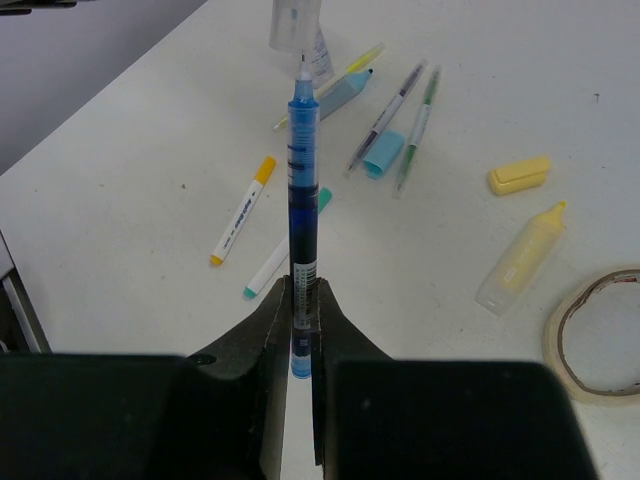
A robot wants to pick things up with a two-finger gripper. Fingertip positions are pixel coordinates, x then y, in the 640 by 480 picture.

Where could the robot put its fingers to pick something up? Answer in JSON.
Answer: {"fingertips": [[510, 160], [527, 201]]}

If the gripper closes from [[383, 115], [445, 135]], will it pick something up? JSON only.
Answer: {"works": false, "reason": "misses"}

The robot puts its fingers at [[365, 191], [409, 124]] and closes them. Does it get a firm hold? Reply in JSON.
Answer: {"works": true}

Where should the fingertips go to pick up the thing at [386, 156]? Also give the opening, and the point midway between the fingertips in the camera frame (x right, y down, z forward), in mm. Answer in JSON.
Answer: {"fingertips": [[366, 147], [406, 165]], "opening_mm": 45, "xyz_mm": [62, -85, 369]}

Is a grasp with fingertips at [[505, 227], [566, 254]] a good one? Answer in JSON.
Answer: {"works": true}

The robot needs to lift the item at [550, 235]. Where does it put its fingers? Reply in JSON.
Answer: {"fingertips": [[486, 241], [556, 287]]}

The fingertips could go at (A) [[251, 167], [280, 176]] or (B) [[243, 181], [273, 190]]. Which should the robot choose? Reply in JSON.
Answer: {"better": "B", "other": "off_balance"}

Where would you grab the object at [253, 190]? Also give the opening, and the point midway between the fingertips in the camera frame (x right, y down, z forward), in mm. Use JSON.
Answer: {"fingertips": [[235, 206], [258, 213]], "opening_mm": 29, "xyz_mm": [-73, -35, 390]}

